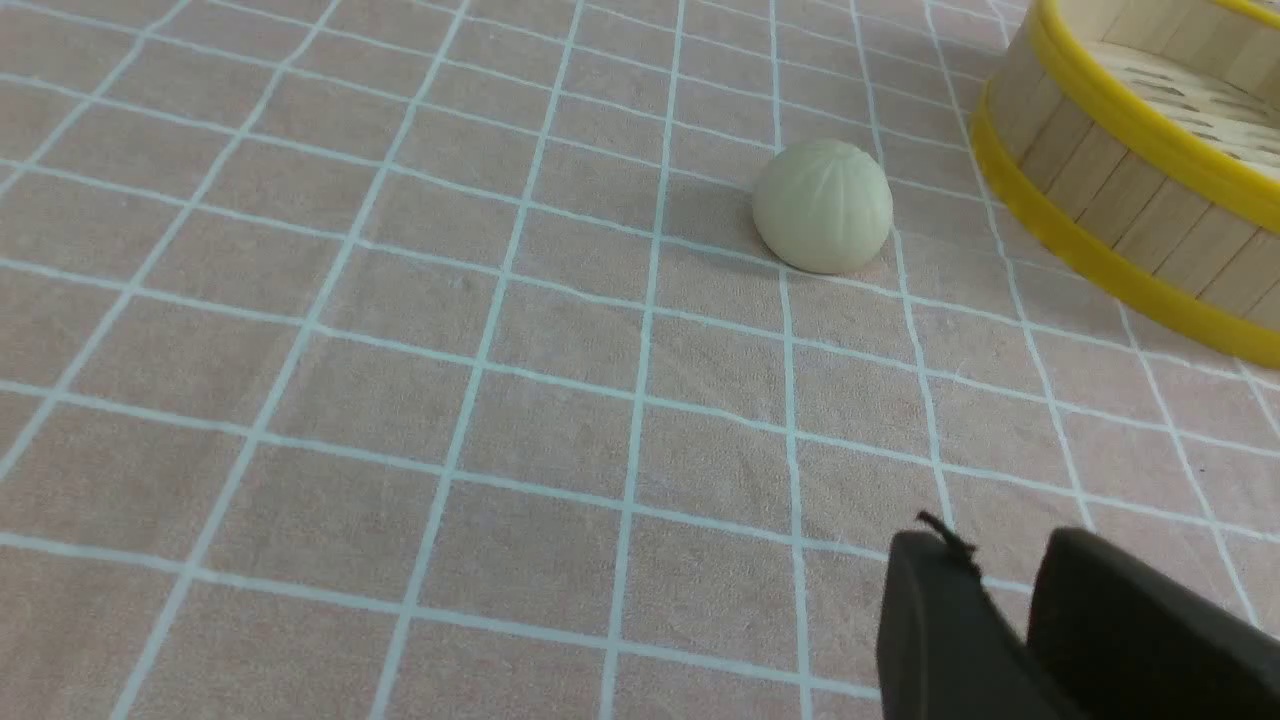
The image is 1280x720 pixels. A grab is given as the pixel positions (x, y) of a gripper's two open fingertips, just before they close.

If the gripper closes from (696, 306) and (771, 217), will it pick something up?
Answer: No

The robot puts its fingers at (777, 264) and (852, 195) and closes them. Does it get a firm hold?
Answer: Yes

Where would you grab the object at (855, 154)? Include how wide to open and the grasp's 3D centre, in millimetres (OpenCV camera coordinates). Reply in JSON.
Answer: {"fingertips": [[752, 170], [881, 274]], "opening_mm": 67, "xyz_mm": [63, -56, 338]}

